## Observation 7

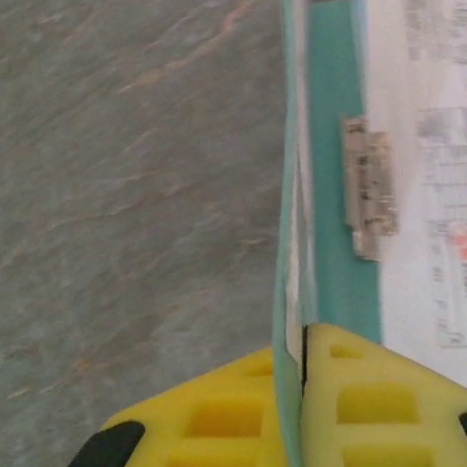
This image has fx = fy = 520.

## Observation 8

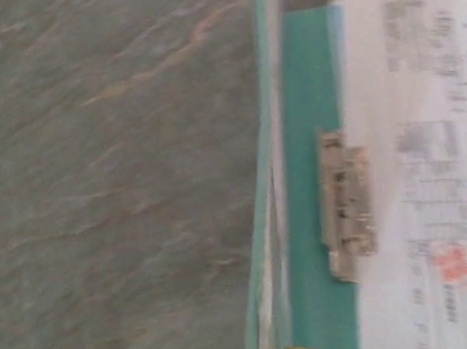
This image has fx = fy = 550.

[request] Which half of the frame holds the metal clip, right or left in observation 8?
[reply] right
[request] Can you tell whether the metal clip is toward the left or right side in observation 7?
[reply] right
